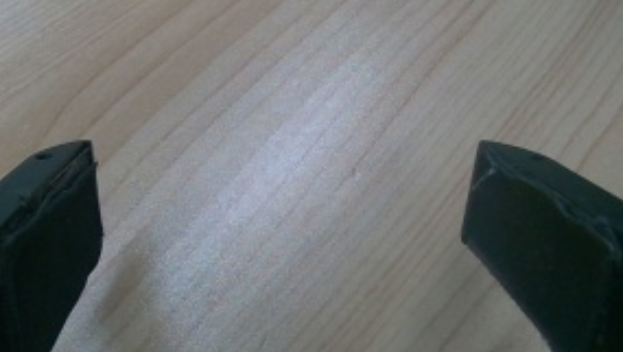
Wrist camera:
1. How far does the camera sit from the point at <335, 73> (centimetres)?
Roughly 14.7 cm.
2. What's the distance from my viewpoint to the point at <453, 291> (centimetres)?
12.2 cm, roughly.
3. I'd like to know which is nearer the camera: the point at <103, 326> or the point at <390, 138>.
The point at <103, 326> is nearer.
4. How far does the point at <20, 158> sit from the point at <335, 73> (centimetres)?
roughly 9.4 cm
